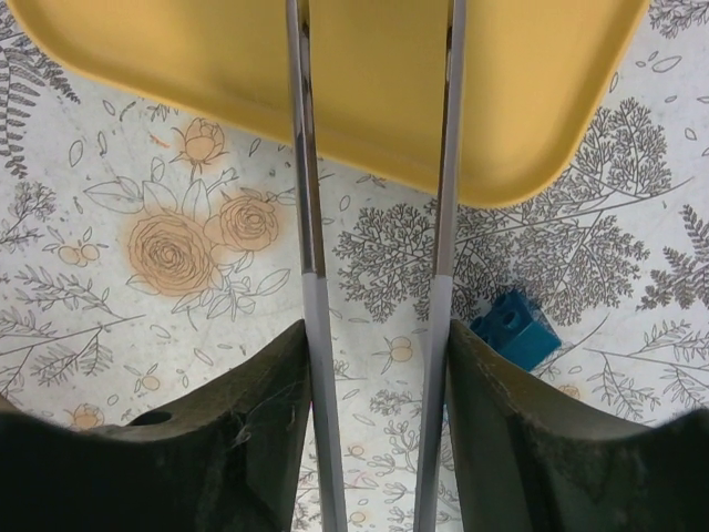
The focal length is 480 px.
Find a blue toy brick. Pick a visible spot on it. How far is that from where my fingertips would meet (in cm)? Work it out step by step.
Where the fingertips would meet: pixel (377, 330), depth ~ 14.9 cm
Blue toy brick: pixel (514, 329), depth ~ 20.9 cm
Forward = object depth - fingertip depth = 20.9 - 14.9 = 6.0 cm
Right of the fingertips ~ 5.9 cm
Down from the fingertips ~ 0.7 cm
Total distance = sqrt(forward**2 + right**2 + down**2) = sqrt(6.0**2 + 5.9**2 + 0.7**2) = 8.4 cm
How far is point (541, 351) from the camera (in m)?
0.207
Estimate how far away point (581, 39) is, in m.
0.183
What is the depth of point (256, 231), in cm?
21.8
